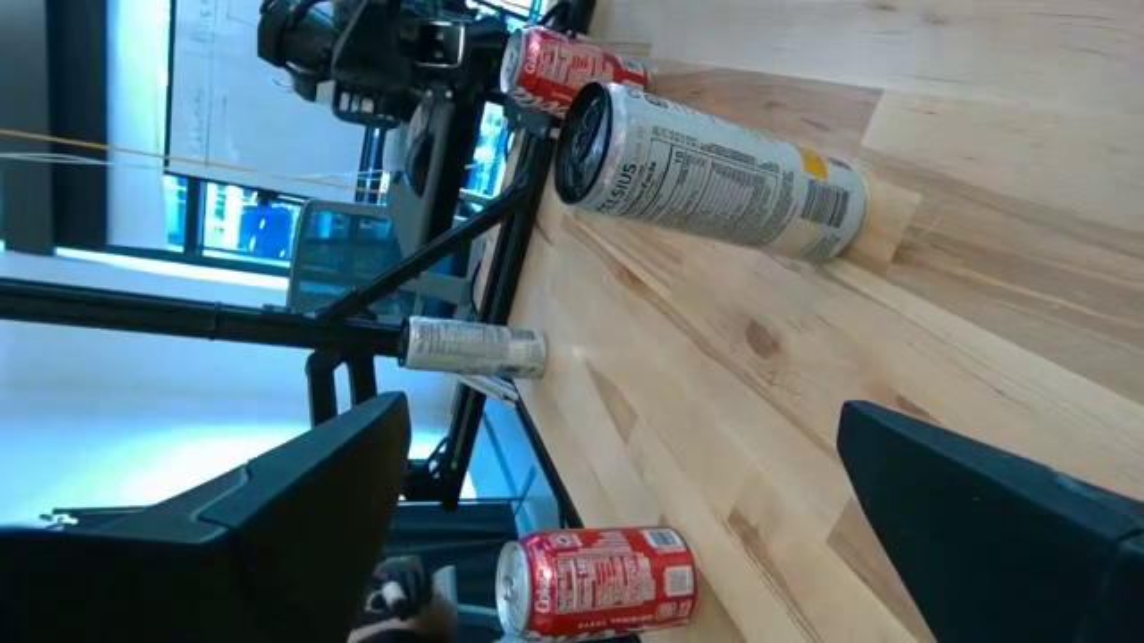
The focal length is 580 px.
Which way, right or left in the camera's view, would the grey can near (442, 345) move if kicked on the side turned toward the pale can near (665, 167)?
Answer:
left
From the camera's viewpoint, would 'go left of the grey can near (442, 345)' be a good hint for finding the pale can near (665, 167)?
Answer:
no
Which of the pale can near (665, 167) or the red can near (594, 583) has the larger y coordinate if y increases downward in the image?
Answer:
the red can
